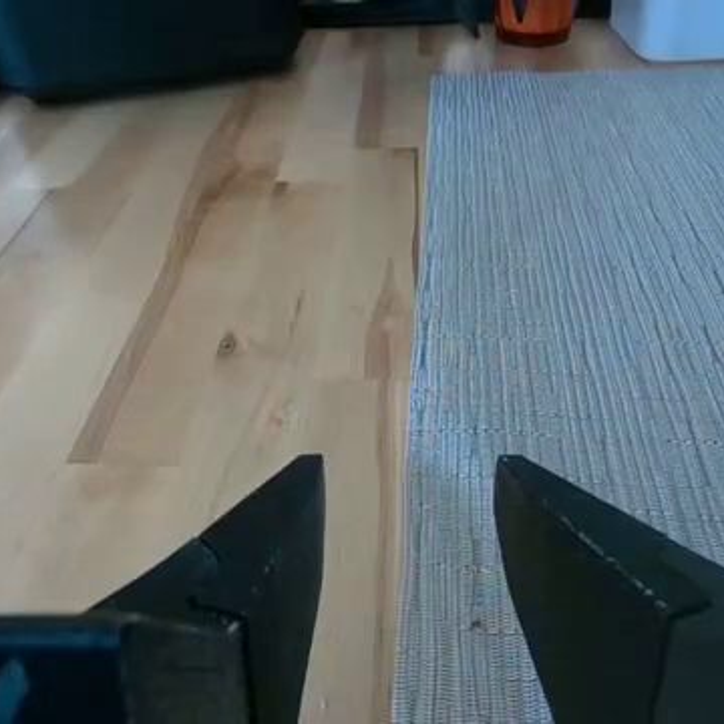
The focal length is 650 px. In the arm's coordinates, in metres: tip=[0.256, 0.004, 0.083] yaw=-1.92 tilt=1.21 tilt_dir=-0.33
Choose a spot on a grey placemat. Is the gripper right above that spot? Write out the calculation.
Grey placemat: at (704, 284)
Going straight down, the gripper lands at: (409, 710)
Gap right in the image ≈ 0.147 m
Gap up in the image ≈ 0.181 m
Image right, in the arm's axes = (cos(yaw), sin(yaw)) = (cos(-1.92), sin(-1.92)) = (-0.342, -0.940)
Image up, in the arm's axes = (-sin(yaw), cos(yaw)) = (0.940, -0.342)
Move = gap right × image right + gap up × image up = 0.147 × (-0.342, -0.940) + 0.181 × (0.940, -0.342) = (0.120, -0.200) m
Goal = tip + move = (0.256, 0.004) + (0.120, -0.200) = (0.376, -0.196) m
Length of the move = √(0.120² + (-0.200)²) = 0.233 m
Lined up (within 0.02 m)? 0.233 ≥ 0.02, so no
